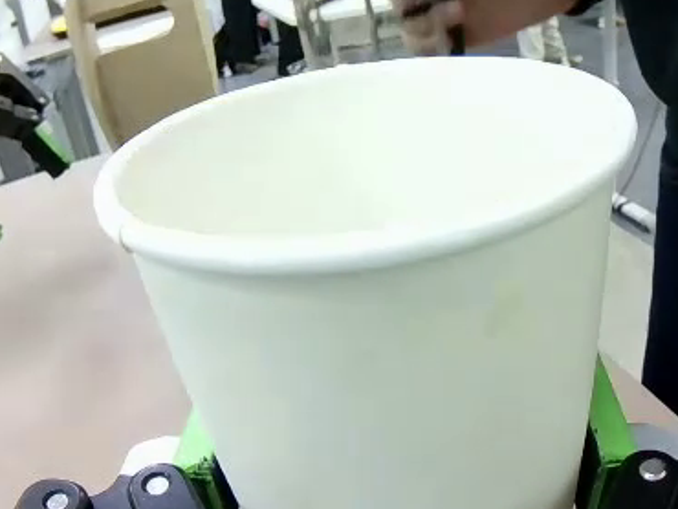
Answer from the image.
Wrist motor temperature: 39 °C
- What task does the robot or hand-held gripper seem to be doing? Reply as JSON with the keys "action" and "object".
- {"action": "gripping", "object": "white paper cup or tub"}
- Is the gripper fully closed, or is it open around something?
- Open around something
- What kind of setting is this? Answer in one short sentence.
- It is an indoor space with a light-coloured table, a chair and people in the background.
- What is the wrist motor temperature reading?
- 39 °C
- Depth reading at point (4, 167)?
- 2230 mm
